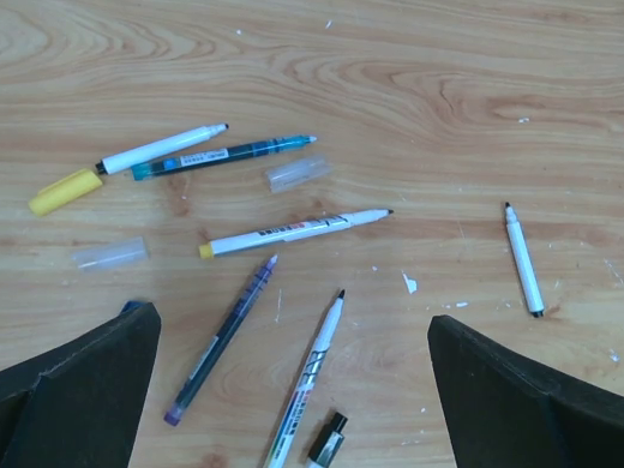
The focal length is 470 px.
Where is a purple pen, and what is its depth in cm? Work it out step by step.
Location: (221, 345)
Endpoints: (168, 423), (274, 256)
Size in the image = √((274 - 168)² + (423 - 256)²) = 198 px
Real size ≈ 11.9 cm
Distance = focal length × real size / size in the image = 470 × 11.9 / 198 = 28.2 cm
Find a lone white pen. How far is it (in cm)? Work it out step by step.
Location: (523, 261)
Endpoints: (506, 204), (539, 316)
Size in the image = √((539 - 506)² + (316 - 204)²) = 117 px
Real size ≈ 8.4 cm
Distance = focal length × real size / size in the image = 470 × 8.4 / 117 = 33.7 cm
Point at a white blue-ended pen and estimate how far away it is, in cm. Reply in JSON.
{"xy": [301, 391], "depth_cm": 29.4}
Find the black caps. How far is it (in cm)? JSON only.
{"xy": [329, 441], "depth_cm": 29.3}
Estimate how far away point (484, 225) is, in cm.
34.2
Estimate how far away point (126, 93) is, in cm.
29.4
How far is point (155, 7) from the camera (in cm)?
30.3
